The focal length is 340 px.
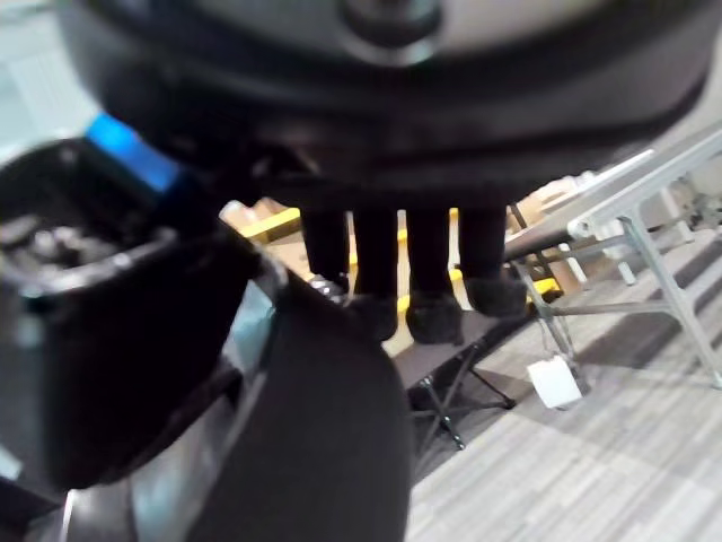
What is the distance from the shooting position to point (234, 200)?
0.06 m

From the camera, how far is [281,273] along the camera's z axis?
96 mm

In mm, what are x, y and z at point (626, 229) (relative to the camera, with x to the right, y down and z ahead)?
(841, -156, 1117)

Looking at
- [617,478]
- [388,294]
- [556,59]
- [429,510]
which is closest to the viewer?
[556,59]

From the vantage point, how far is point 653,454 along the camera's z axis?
0.99 meters

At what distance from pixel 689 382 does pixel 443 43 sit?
1617mm

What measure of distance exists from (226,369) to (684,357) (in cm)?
176.9

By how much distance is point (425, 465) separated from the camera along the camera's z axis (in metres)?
1.51

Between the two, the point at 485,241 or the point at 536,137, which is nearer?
the point at 536,137

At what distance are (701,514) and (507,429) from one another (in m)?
0.72

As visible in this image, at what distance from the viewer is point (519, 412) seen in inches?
59.79

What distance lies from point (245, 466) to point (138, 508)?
9.6 centimetres

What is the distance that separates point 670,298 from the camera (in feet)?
3.64

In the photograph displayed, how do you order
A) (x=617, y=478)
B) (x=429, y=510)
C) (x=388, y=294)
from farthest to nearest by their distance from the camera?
(x=429, y=510) > (x=617, y=478) > (x=388, y=294)

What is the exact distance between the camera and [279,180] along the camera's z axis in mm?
66

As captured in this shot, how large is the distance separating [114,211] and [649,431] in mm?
1457

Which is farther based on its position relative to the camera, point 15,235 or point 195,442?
point 195,442

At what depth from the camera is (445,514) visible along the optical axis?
3.905 ft

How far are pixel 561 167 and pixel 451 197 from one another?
0.02 m

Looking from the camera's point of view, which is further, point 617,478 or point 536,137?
point 617,478

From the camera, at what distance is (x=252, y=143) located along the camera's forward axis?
0.06 meters

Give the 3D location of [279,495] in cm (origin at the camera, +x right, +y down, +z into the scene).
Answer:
(-2.2, 5.2, 8.3)

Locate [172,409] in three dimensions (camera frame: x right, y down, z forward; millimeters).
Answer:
(-36, 24, 62)
